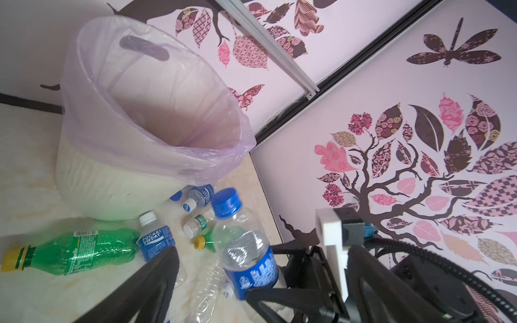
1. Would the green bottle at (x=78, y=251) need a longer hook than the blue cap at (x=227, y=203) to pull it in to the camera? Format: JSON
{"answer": "yes"}
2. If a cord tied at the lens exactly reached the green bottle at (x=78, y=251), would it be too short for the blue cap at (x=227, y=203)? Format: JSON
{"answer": "no"}
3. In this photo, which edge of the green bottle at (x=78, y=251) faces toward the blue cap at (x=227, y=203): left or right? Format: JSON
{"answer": "right"}
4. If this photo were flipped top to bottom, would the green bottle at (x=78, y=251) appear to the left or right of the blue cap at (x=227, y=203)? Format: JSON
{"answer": "left"}
